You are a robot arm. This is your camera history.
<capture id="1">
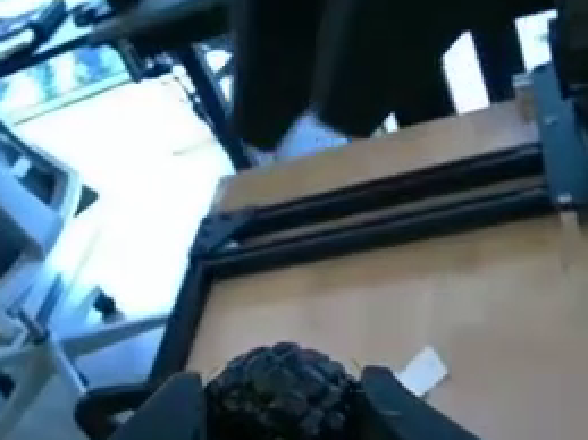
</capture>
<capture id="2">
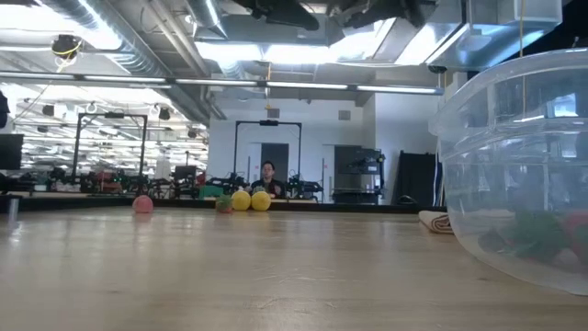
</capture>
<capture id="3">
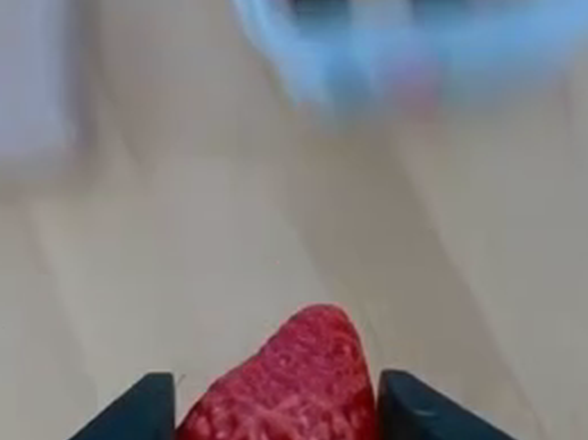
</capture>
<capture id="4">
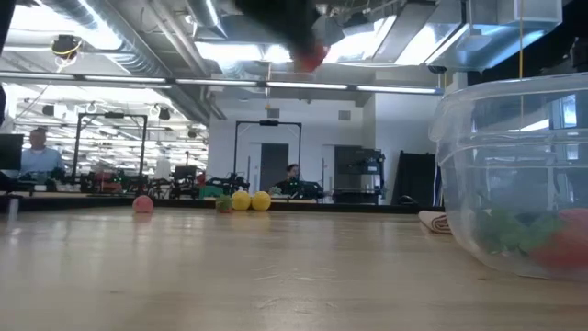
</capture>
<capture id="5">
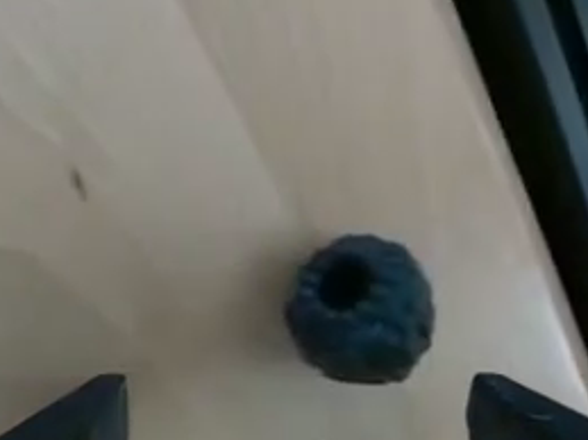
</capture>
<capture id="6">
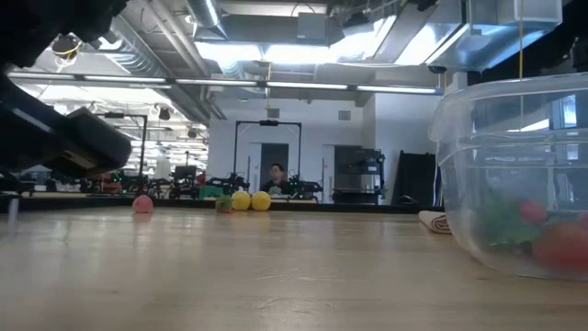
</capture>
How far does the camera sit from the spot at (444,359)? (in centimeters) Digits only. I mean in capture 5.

13.9

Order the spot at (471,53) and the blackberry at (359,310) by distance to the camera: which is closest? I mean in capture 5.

blackberry at (359,310)

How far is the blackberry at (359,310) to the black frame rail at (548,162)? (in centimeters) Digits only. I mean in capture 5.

5.9

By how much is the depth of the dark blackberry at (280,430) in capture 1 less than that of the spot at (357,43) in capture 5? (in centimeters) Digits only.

2.5

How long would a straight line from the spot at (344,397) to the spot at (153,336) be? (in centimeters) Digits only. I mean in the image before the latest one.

3.8

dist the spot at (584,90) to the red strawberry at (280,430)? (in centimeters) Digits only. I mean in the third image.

23.4

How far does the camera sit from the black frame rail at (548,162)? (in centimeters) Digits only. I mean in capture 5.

14.9

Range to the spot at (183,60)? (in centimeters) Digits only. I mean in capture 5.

10.8

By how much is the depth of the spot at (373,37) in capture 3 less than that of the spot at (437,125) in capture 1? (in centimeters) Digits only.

49.8

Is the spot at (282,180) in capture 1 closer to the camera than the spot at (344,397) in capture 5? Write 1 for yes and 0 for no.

0

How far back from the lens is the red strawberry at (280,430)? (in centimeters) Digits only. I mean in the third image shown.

9.9

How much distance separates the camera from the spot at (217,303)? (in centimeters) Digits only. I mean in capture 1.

65.8

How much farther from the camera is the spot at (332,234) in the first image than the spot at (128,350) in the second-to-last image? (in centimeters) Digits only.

54.1

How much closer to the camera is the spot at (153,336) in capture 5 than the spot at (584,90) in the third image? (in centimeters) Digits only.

18.4

